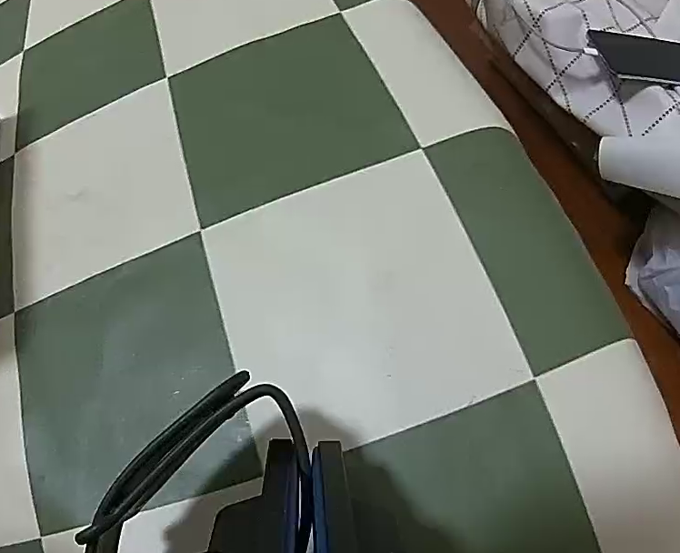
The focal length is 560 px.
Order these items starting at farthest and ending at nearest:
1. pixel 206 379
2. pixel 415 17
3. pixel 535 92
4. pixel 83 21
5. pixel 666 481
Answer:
pixel 535 92, pixel 83 21, pixel 415 17, pixel 206 379, pixel 666 481

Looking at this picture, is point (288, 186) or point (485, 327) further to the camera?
point (288, 186)

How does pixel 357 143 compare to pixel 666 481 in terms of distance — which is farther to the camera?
pixel 357 143

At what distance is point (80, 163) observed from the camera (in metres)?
0.200

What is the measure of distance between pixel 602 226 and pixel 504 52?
0.789 feet

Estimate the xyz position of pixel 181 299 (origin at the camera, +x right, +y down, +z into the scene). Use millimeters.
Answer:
(-48, 7, 167)

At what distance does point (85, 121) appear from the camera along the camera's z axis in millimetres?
211

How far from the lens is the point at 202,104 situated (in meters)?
0.202

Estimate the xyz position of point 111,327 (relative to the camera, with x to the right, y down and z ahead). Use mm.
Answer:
(-72, 16, 167)

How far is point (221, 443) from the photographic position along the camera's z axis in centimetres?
14.6

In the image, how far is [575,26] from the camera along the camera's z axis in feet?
1.667

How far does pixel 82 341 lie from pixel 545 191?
6.11 inches

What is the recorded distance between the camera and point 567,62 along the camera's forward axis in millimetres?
517

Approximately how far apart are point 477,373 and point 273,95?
122mm

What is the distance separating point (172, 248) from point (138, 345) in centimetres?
3.3

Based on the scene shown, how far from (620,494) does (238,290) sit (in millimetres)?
122

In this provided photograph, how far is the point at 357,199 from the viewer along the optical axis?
17.3cm

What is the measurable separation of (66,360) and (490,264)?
135 mm

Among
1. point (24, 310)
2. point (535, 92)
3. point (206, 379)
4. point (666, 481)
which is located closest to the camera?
point (666, 481)

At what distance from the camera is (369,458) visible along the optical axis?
139 millimetres

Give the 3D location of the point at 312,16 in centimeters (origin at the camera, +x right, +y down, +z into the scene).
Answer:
(-1.0, -10.8, 21.5)

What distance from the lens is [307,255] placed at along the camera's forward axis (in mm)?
167
